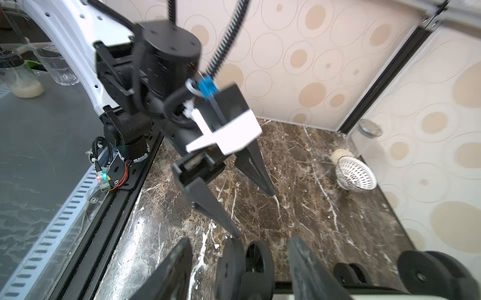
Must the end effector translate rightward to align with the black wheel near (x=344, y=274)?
Yes.
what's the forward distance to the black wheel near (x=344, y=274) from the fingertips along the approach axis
Around 13.4 centimetres.
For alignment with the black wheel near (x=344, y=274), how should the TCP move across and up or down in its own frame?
Right: 20.7 centimetres and down: 26.9 centimetres.
